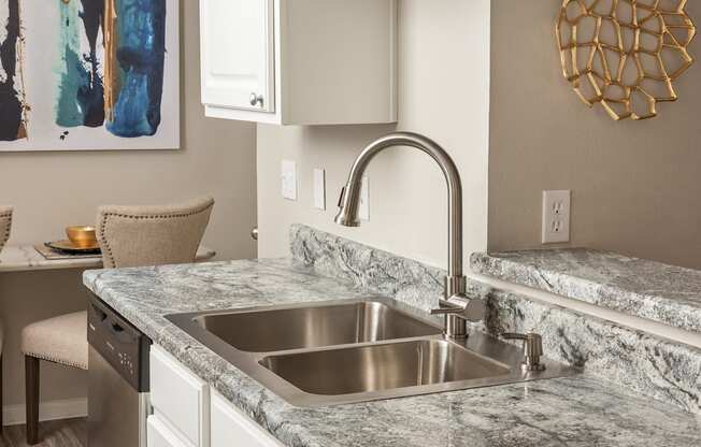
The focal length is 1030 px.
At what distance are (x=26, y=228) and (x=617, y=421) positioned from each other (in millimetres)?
3525

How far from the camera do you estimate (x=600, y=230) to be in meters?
2.20

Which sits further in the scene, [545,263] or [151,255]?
[151,255]

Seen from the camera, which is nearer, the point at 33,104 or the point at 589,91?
the point at 589,91

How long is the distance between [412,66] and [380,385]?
79 cm

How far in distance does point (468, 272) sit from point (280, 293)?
0.54 meters

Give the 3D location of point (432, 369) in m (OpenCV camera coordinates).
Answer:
(0.16, 0.28, 2.01)

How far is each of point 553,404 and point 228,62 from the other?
1379mm

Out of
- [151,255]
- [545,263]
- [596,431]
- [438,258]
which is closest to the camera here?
[596,431]

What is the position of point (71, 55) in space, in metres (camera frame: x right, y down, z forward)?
(-1.21, -0.73, 4.47)

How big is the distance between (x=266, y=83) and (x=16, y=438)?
2.54 metres

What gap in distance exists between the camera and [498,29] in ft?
6.79

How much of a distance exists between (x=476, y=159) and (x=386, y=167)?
0.45m

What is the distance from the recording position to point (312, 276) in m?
2.75

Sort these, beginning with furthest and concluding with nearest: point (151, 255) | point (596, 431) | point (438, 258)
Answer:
point (151, 255) > point (438, 258) > point (596, 431)

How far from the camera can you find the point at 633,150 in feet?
7.25

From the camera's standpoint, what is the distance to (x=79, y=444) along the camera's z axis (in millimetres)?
4211

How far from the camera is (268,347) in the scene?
2357 mm

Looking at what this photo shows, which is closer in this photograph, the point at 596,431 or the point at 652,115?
the point at 596,431

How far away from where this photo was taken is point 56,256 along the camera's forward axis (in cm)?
412

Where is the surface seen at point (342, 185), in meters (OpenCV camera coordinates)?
(-0.02, -0.10, 2.77)

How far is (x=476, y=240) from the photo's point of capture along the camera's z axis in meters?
2.14

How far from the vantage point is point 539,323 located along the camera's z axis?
6.16ft
